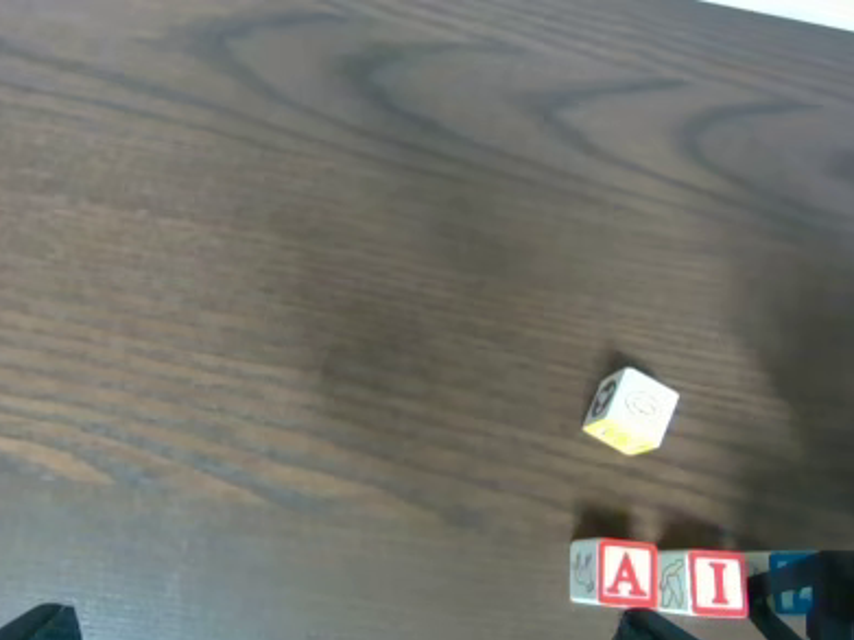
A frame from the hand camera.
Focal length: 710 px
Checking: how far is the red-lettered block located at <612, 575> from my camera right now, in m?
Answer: Estimated at 0.325 m.
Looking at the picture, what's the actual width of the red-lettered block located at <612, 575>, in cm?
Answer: I'd estimate 3.8 cm.
